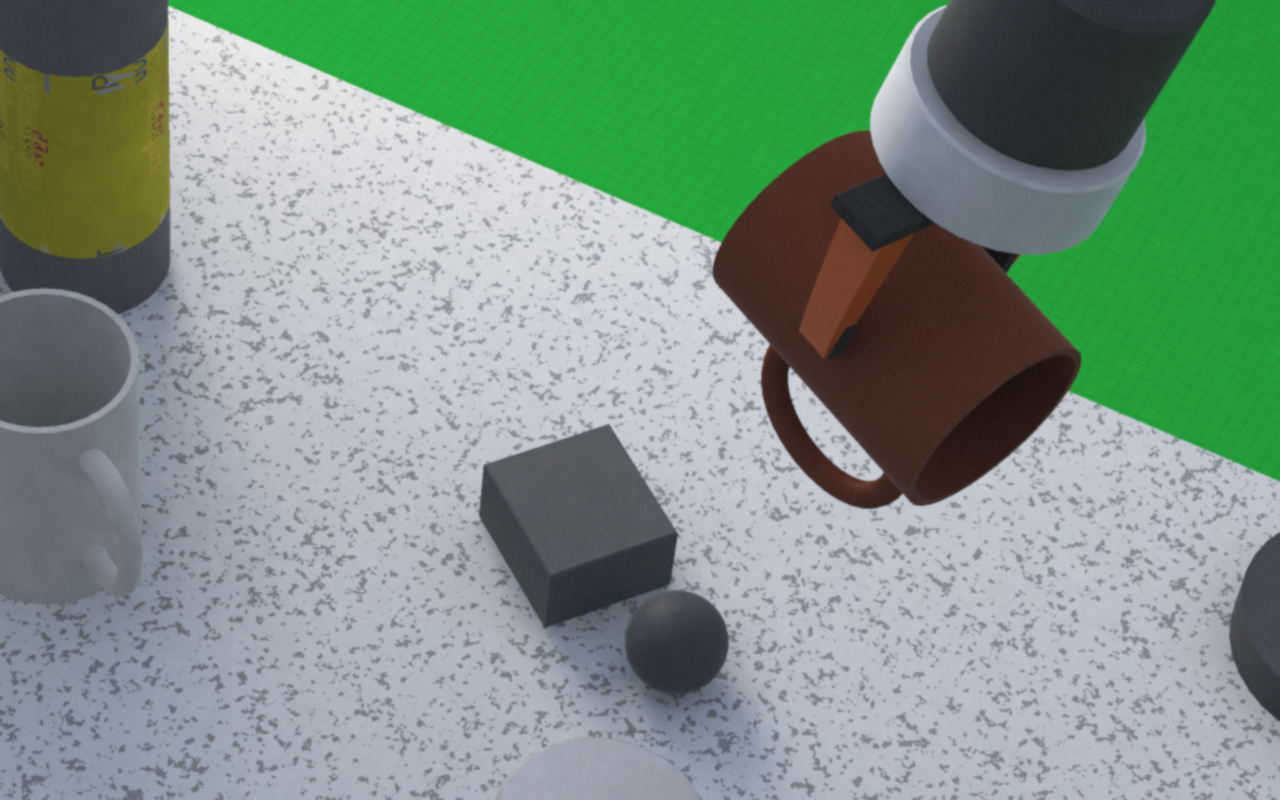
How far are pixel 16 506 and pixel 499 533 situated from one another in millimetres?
206

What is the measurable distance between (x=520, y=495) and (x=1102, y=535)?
0.258 m

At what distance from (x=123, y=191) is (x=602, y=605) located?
0.271 metres

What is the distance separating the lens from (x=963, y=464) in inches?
51.03

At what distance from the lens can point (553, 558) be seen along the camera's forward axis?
1.532m

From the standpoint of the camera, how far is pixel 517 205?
171.0 centimetres

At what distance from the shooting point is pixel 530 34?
2683 mm

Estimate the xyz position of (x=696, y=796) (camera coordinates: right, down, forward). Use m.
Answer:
(0.021, 0.147, 1.377)

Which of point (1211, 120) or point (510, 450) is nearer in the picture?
point (510, 450)

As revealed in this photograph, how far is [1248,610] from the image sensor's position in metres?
1.563

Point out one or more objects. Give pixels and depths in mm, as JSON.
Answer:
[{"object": "mug", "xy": [898, 344], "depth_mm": 1240}]

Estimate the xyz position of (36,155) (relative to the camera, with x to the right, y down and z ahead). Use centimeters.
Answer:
(-25.4, -10.3, 156.7)

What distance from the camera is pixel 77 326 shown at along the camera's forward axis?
4.970 feet

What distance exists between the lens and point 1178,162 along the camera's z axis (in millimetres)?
2657

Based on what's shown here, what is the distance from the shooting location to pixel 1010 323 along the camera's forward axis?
1.242 metres

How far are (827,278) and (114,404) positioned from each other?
367 millimetres

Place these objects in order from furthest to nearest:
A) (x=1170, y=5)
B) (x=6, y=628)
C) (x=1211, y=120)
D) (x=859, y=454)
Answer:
(x=1211, y=120), (x=859, y=454), (x=6, y=628), (x=1170, y=5)

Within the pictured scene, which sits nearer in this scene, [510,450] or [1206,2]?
[1206,2]
